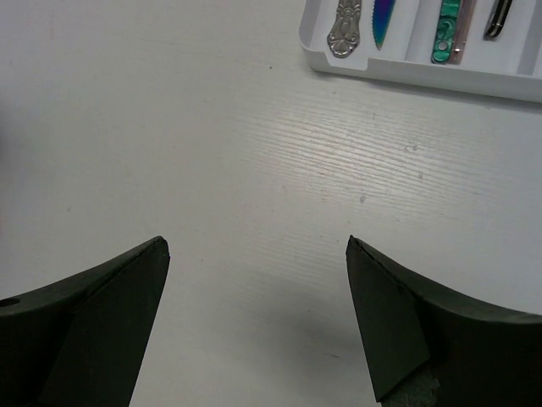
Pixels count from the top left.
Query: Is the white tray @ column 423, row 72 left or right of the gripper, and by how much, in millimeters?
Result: Right by 114 mm
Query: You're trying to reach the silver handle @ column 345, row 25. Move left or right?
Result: Right
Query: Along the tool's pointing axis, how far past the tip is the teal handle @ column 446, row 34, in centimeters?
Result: About 17.5 cm
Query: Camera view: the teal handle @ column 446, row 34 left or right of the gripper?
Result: Right
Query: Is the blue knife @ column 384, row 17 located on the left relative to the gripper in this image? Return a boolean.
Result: False
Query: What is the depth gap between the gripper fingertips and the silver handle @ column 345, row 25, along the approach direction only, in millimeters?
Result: About 205 mm
